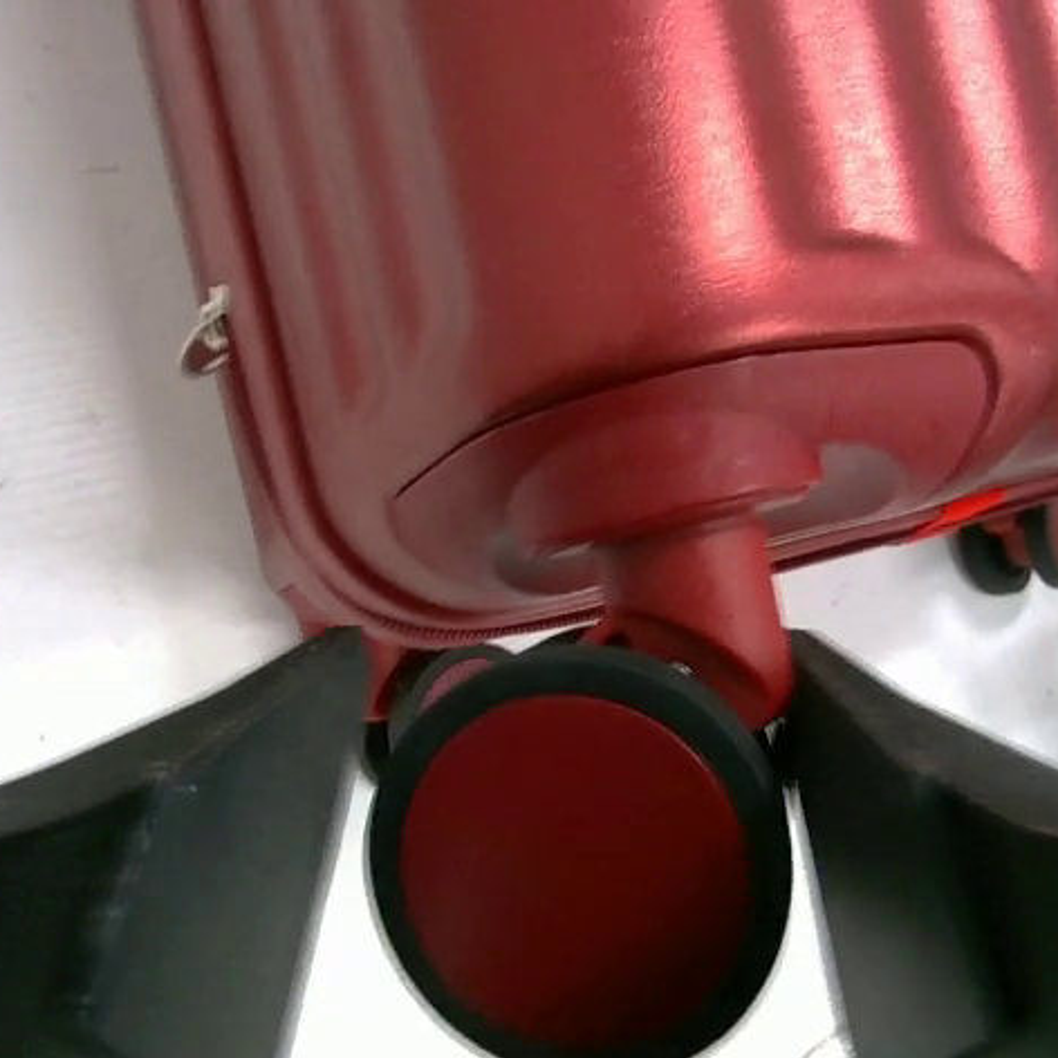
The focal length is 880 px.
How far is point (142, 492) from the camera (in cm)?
29.4
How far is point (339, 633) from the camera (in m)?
0.142
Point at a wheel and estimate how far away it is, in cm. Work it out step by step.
Pixel: (579, 875)
Edges: (368, 860), (790, 860)
Apparent span = 790 - 368 = 422 px
Actual span ≈ 5.4 cm
Depth = focal length * actual span / apparent span = 880 * 5.4 / 422 = 11.3 cm
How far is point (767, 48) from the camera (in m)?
0.114
